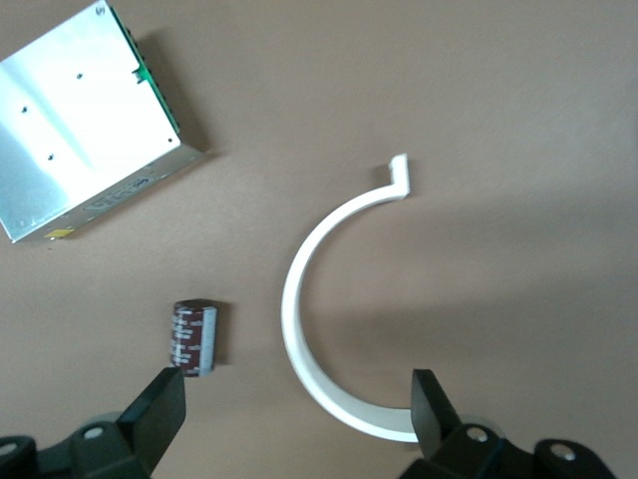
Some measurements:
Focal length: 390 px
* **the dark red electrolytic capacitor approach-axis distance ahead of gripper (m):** 0.087
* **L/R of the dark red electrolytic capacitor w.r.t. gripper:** left
